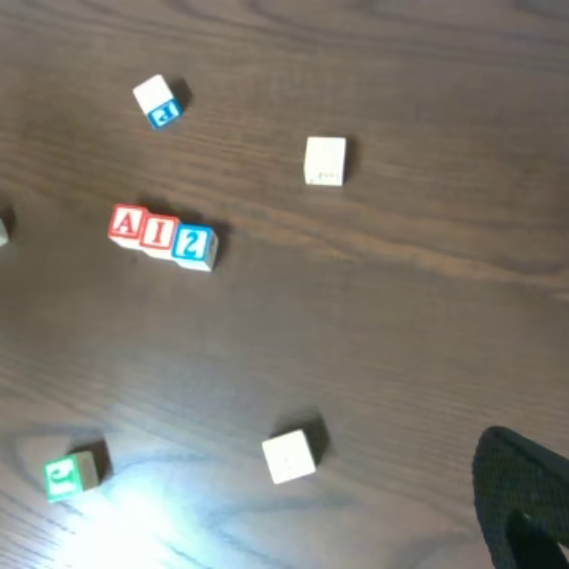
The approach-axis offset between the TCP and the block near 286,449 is 8.3 inches.
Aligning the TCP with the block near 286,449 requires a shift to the right.
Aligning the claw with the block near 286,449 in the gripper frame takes 1.9 inches right and 7.4 inches down.
